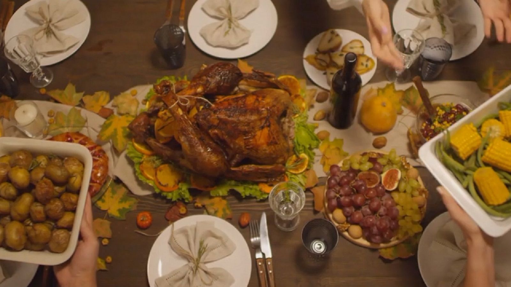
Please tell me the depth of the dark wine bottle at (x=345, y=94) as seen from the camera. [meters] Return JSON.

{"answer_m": 1.614}

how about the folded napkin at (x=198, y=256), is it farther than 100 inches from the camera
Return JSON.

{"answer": false}

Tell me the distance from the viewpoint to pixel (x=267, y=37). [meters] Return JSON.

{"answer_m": 1.852}

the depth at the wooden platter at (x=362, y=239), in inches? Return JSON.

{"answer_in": 62.7}

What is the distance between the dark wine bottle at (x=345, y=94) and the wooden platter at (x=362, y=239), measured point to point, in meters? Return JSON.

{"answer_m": 0.381}

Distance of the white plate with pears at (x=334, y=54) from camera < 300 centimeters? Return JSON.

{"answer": true}

